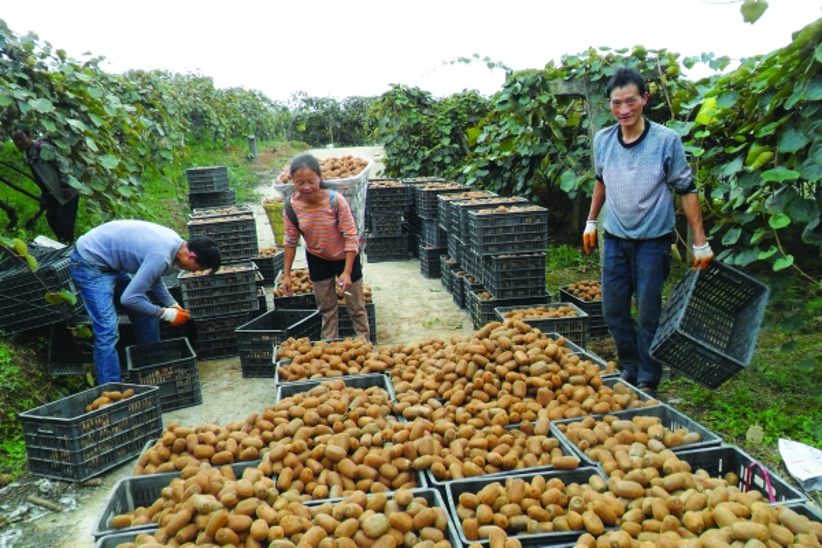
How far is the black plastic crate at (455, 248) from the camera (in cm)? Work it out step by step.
Edges: (454, 234), (454, 261)
Real size ≈ 31.5 cm
Size in pixels = 261 − 234 = 27 px
Focal length ≈ 620 px
Depth = focal length × real size ÷ size in pixels = 620 × 31.5 ÷ 27 = 723.3 cm
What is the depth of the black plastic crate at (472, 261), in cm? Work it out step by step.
Edges: (462, 245), (483, 282)
Real size ≈ 44.8 cm
Size in pixels = √((483 − 462)² + (282 − 245)²) = 43 px
Depth = focal length × real size ÷ size in pixels = 620 × 44.8 ÷ 43 = 646.0 cm
